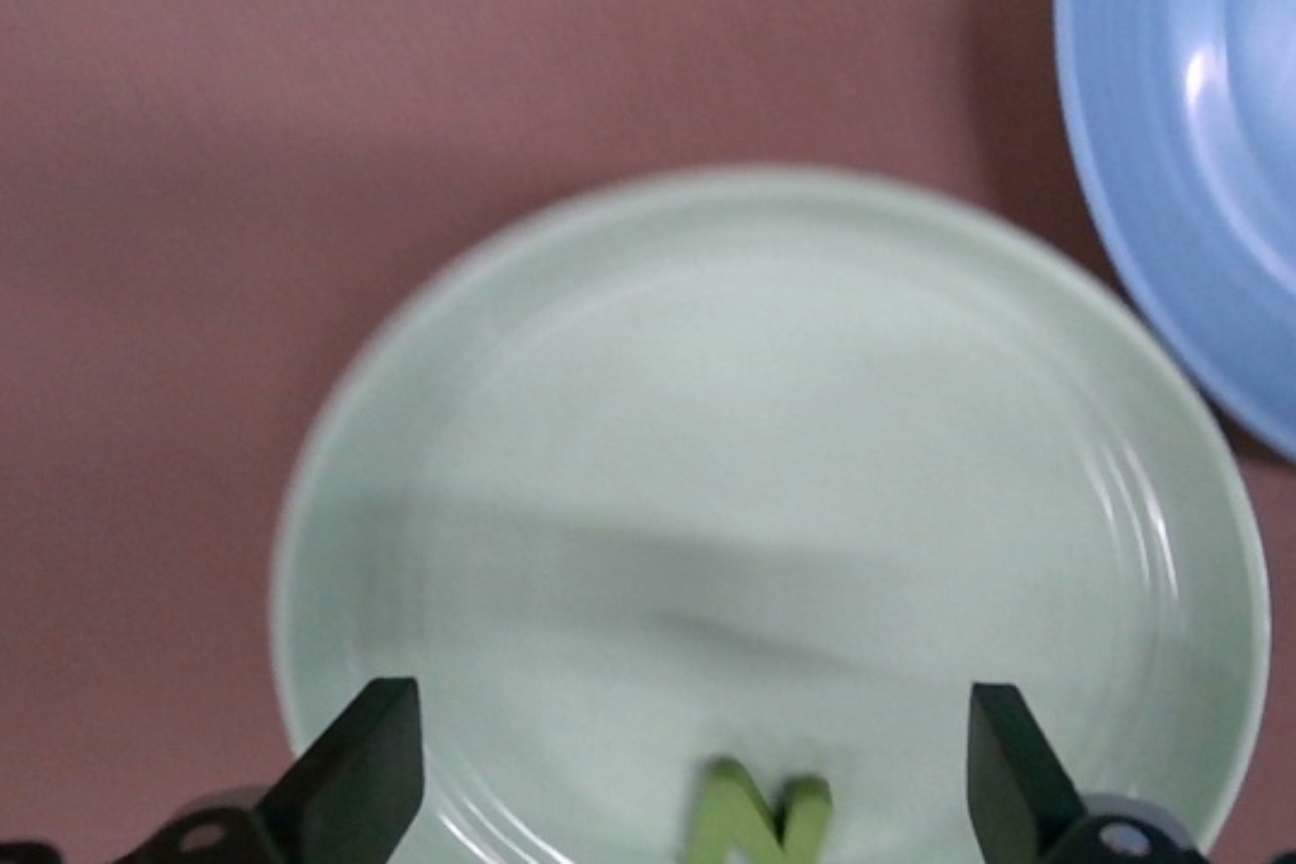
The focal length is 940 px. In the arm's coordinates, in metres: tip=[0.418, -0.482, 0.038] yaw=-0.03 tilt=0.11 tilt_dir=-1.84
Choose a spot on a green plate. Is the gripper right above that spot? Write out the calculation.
Green plate: pixel (771, 469)
Going straight down, the gripper lands at: (712, 624)
Error right in the image ≈ 0.014 m
Error up in the image ≈ 0.036 m
Image right, in the arm's axes = (cos(yaw), sin(yaw)) = (cos(-0.03), sin(-0.03)) = (1.000, -0.030)
Image up, in the arm's axes = (-sin(yaw), cos(yaw)) = (0.030, 1.000)
Move = error right × image right + error up × image up = 0.014 × (1.000, -0.030) + 0.036 × (0.030, 1.000) = (0.015, 0.036) m
Target = tip + move = (0.418, -0.482) + (0.015, 0.036) = (0.433, -0.446) m
Length of the move = √(0.015² + 0.036²) = 0.039 m
Lined up (within 0.02 m)? 0.039 ≥ 0.02, so no
